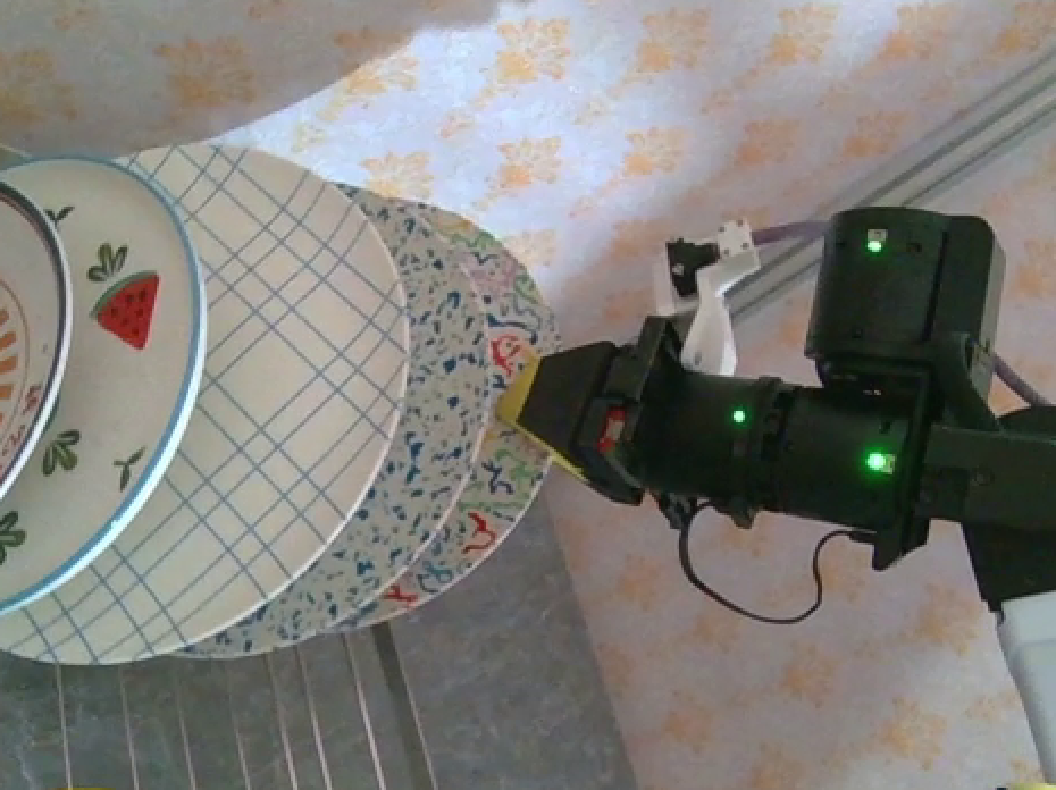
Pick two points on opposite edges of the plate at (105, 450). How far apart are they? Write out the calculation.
True span ≈ 18.5 cm
Edges: (3, 612), (128, 171)
Span in the image = sqrt((128 - 3)^2 + (612 - 171)^2) = 458 px
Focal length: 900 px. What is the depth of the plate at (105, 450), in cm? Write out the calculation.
Distance = focal length * true span / span in the image = 900 * 18.5 / 458 = 36.4 cm
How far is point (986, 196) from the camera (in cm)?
71.8
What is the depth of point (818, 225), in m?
0.773
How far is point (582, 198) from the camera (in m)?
0.675
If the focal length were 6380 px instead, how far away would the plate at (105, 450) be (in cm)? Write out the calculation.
Distance = focal length * true span / span in the image = 6380 * 18.5 / 458 = 257.7 cm
